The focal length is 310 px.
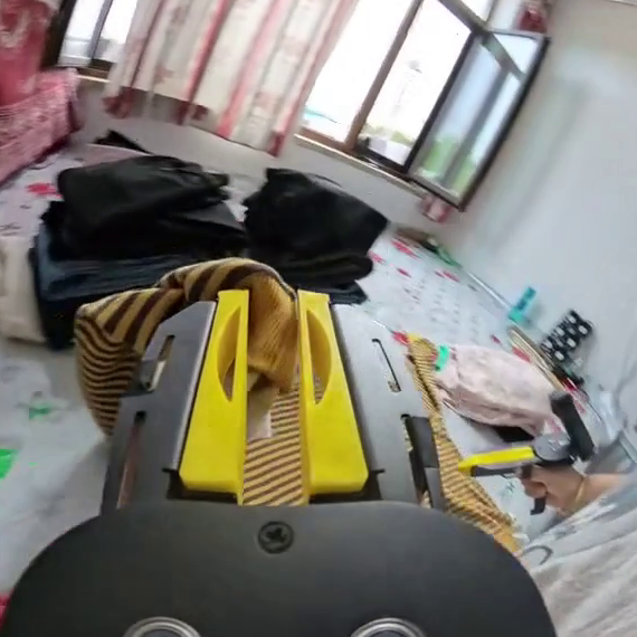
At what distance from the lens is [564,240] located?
1738 mm

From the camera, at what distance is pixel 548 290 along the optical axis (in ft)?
6.123

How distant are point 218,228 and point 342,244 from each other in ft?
1.177

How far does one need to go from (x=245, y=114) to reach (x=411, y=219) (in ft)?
5.146

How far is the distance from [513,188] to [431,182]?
0.652 meters

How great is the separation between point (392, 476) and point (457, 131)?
305.2 cm

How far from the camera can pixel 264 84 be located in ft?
4.583

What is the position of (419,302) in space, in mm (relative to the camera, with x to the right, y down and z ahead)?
(482, -72, 1457)

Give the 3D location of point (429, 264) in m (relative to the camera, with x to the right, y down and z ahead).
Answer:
(0.802, -0.376, 2.161)

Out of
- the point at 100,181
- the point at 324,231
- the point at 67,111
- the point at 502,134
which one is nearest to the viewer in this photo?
the point at 100,181

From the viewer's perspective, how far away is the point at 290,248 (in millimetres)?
788

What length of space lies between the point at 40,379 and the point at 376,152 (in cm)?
246.8

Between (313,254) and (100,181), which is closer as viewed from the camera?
(100,181)

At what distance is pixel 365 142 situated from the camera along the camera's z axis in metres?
2.147

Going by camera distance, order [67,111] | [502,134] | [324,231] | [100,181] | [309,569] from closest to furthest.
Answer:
[309,569] < [100,181] < [324,231] < [67,111] < [502,134]

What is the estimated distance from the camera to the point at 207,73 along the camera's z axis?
125.2 centimetres

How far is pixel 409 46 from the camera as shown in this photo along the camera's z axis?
179.4 cm

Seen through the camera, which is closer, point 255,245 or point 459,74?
point 255,245

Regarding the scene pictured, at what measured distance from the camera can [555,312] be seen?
1818mm

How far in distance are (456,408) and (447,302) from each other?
0.891 metres

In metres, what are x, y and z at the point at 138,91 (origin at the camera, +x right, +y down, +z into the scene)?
(-0.925, -1.185, 1.187)

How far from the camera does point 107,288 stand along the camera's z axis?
0.477 meters

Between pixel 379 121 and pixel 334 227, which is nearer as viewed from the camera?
pixel 334 227
